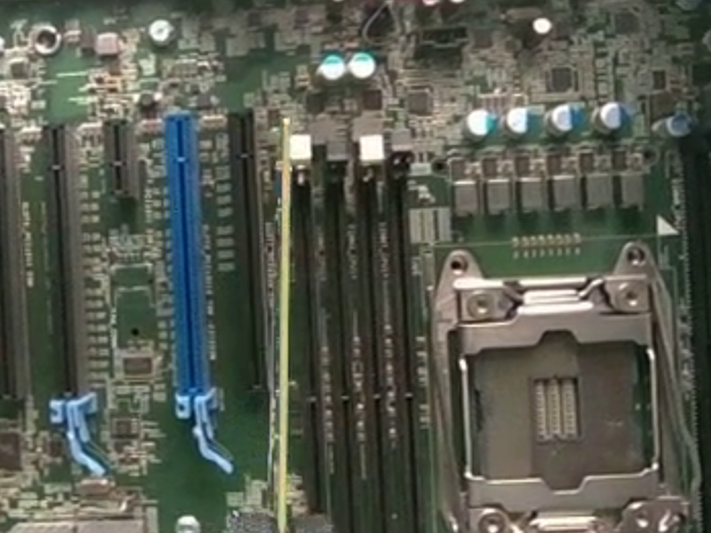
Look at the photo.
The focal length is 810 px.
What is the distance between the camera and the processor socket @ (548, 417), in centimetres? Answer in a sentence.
Looking through the camera, the processor socket @ (548, 417) is about 26.9 cm away.
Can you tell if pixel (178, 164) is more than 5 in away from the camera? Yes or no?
Yes.
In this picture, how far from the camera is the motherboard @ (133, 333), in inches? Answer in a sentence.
The range from the camera to the motherboard @ (133, 333) is 10.2 in.
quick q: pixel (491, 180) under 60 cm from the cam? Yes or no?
Yes.
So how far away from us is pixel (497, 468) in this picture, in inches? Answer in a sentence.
Relative to the camera, pixel (497, 468) sits at a depth of 10.5 in.
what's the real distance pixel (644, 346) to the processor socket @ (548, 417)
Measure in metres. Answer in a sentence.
Measured point to point, pixel (644, 346) and the processor socket @ (548, 417) are 0.038 m apart.
